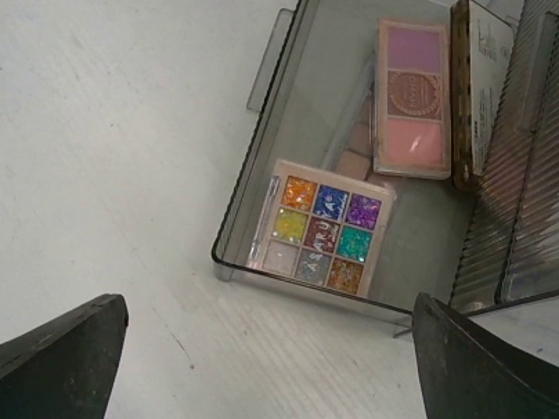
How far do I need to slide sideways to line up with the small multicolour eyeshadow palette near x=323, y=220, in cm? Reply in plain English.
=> Lining my fingers up with the small multicolour eyeshadow palette near x=323, y=220 takes a sideways move of 2.4 cm to the right.
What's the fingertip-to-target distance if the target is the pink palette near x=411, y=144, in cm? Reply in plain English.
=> The pink palette near x=411, y=144 sits 20.7 cm from the gripper's fingertips.
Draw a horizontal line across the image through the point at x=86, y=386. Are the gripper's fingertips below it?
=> No.
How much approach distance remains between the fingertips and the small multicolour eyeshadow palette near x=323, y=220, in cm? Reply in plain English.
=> Projected onto the approach axis, the distance from the fingertips to the small multicolour eyeshadow palette near x=323, y=220 comes to 12.6 cm.
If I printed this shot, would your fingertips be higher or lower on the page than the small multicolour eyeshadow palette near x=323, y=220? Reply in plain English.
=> In the shot, the fingertips appear lower than the small multicolour eyeshadow palette near x=323, y=220.
